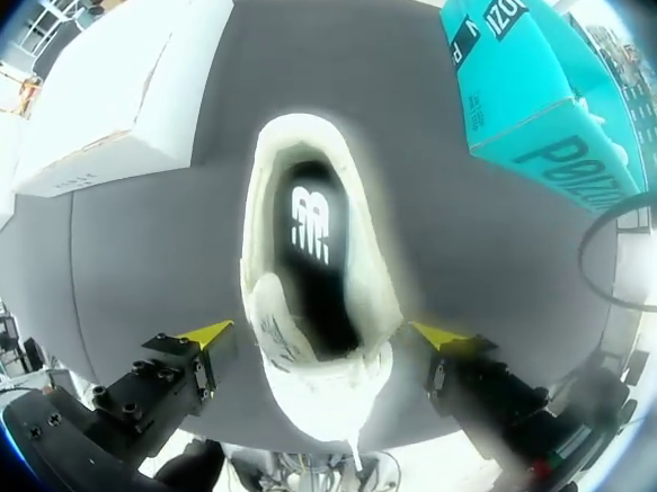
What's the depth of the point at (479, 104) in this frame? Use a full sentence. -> Looking through the camera, the point at (479, 104) is about 18.7 centimetres away.
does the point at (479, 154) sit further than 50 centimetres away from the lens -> no
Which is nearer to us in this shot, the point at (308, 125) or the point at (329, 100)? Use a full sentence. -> From the camera's viewpoint, the closer of the point at (308, 125) and the point at (329, 100) is the point at (308, 125).
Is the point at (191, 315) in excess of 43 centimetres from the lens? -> no
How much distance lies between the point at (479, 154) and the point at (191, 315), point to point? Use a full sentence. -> Measured point to point, the point at (479, 154) and the point at (191, 315) are 37.1 centimetres apart.
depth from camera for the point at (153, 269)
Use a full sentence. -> From the lens, the point at (153, 269) is about 21.5 centimetres away.
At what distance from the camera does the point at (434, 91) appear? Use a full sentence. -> From the viewpoint of this photo, the point at (434, 91) is 22.1 centimetres away.
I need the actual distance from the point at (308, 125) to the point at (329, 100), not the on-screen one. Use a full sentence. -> The vector from the point at (308, 125) to the point at (329, 100) has a length of 14.3 centimetres.
